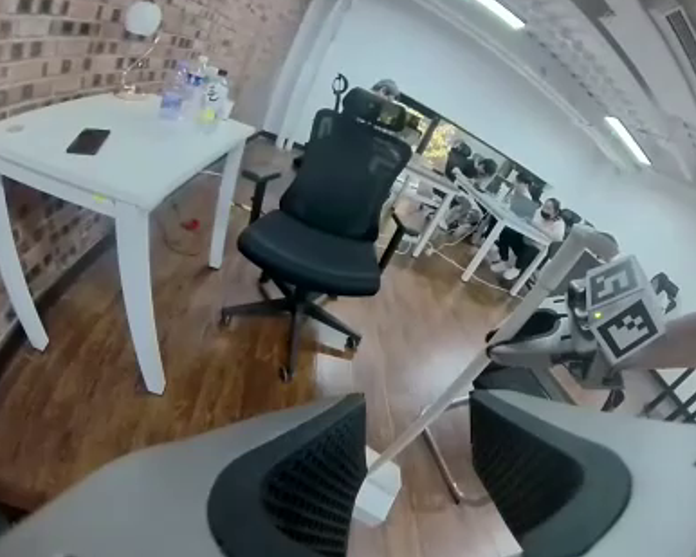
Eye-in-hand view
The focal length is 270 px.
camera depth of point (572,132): 3.292 meters.
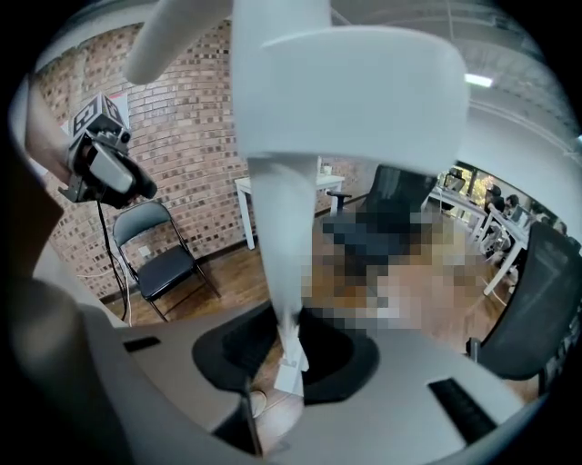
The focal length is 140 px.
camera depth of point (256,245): 1.558 meters.
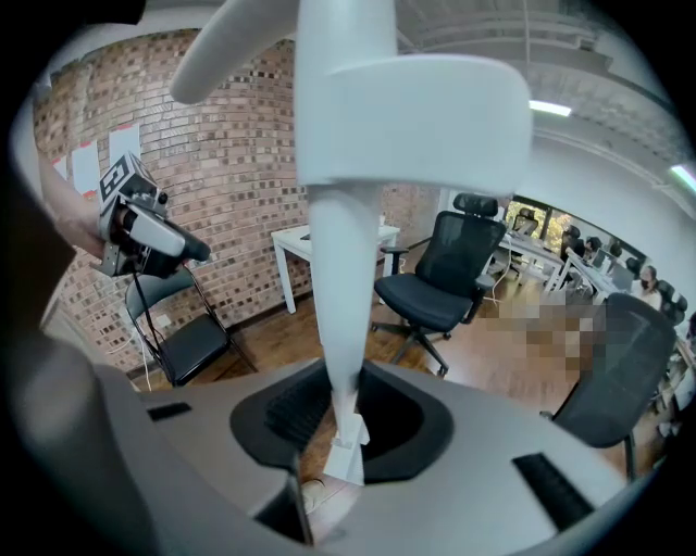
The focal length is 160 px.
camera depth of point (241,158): 0.833 meters.
